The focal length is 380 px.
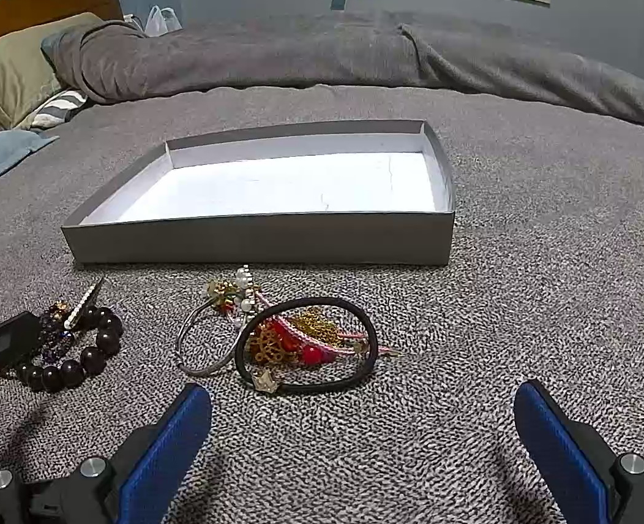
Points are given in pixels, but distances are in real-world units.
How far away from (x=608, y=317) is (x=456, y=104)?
47.2cm

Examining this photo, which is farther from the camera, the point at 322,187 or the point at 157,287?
the point at 322,187

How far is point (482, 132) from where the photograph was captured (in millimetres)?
425

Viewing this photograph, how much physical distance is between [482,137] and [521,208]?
0.181m

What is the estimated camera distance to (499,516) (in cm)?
9.3

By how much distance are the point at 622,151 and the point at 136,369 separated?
58.9 cm

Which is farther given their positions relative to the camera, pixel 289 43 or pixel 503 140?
pixel 289 43

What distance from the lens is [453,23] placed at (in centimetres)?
98.9

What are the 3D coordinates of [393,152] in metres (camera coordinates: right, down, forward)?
(0.070, -0.110, 0.363)

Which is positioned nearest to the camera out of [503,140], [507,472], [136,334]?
[507,472]

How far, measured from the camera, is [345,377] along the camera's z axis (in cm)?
15.8

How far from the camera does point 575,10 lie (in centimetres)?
147.0

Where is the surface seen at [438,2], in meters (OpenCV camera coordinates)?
(0.614, -1.499, 1.714)

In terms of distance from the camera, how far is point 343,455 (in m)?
0.125

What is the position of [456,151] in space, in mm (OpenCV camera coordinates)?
(140, -119, 369)

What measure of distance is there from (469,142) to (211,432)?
1.277 feet

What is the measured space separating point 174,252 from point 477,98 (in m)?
0.567

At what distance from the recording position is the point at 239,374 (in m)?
0.163

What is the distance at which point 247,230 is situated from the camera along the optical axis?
222 mm

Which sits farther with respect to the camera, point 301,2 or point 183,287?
point 301,2

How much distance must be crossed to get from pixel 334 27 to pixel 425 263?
1.042 meters

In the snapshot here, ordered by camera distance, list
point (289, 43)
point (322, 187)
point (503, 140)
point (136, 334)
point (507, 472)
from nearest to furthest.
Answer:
1. point (507, 472)
2. point (136, 334)
3. point (322, 187)
4. point (503, 140)
5. point (289, 43)

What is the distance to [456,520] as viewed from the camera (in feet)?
0.312
